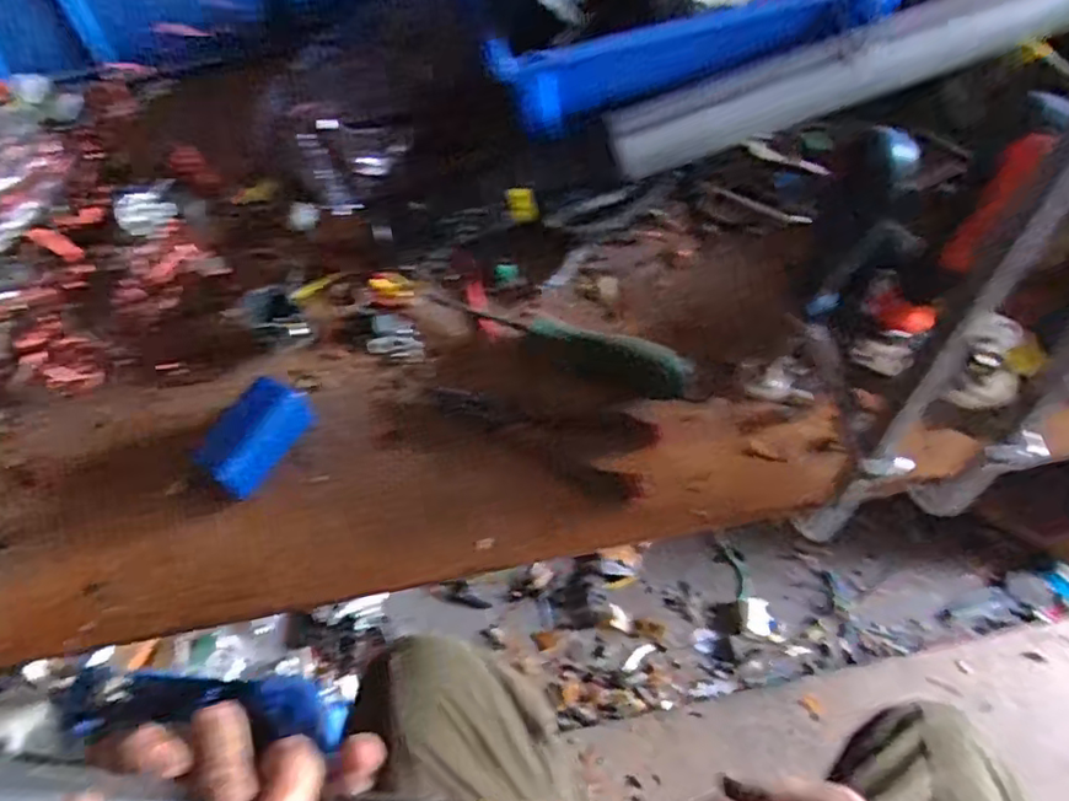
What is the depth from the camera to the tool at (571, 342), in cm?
48.4
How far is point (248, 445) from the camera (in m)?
0.429
